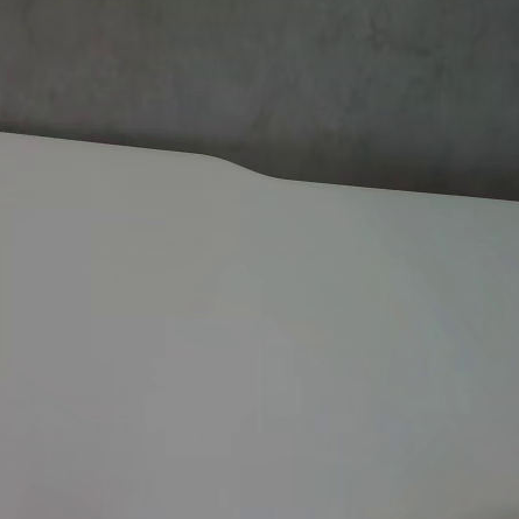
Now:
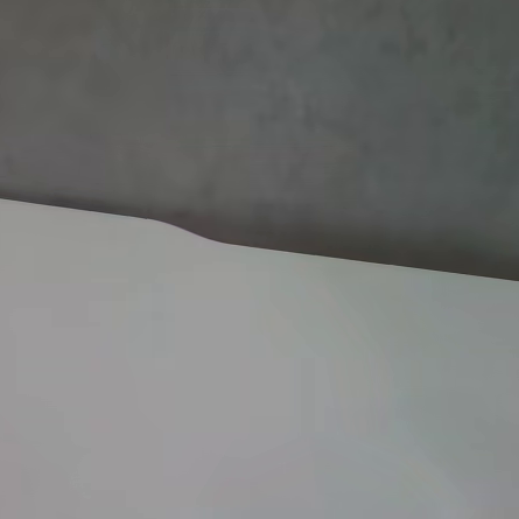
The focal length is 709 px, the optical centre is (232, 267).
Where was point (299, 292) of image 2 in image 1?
[362, 230]
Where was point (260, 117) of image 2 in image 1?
[321, 39]
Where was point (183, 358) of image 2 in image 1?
[239, 310]
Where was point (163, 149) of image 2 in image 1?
[217, 79]
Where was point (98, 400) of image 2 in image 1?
[153, 358]
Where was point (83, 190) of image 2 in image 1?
[134, 125]
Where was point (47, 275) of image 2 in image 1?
[99, 223]
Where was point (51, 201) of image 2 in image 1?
[103, 137]
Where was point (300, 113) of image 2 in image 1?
[366, 33]
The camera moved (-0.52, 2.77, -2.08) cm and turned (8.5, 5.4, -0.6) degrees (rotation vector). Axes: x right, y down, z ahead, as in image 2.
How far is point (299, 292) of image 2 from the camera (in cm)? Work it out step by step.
Match in image 1: (362, 230)
Lens distortion: small
Corrected for the turn = (362, 230) rotated by (-8.5, -5.4, 0.6) degrees = (294, 336)
Shift in y = 336 − 292 = 44 px
Pixels from centre = 336 − 267 = 69 px
Depth = (focal length × move down − pixels from centre × move ahead) / shift = (709 × 2.77 − 69 × (-2.08)) / 44 = (1963.93 − (-143.52)) / 44 = 2107.45 / 44 = 47.9 cm
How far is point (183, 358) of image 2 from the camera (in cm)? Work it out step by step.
Match in image 1: (239, 310)
Lens distortion: small
Corrected for the turn = (239, 310) rotated by (-8.5, -5.4, 0.6) degrees = (170, 417)
Shift in y = 417 − 358 = 59 px
Pixels from centre = 417 − 267 = 150 px
Depth = (focal length × move down − pixels from centre × move ahead) / shift = (709 × 2.77 − 150 × (-2.08)) / 59 = (1963.93 − (-312)) / 59 = 2275.93 / 59 = 38.6 cm
